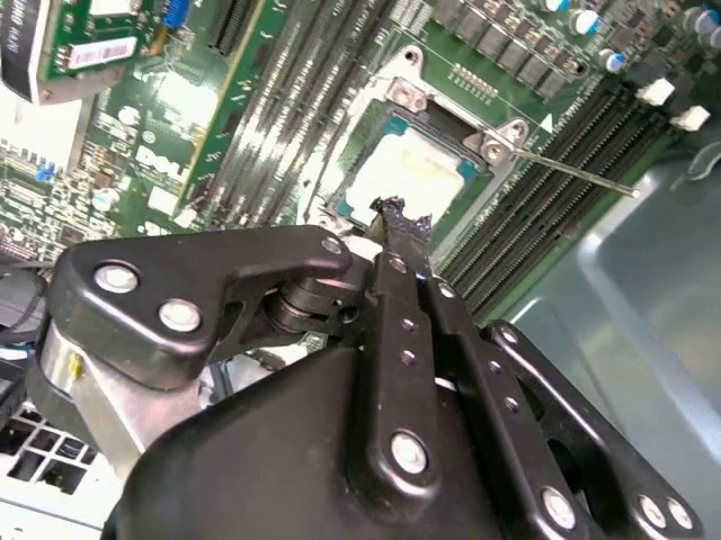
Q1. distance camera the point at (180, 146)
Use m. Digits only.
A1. 0.20

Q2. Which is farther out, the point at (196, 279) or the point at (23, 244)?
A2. point at (23, 244)

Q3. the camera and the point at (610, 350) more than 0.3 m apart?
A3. no

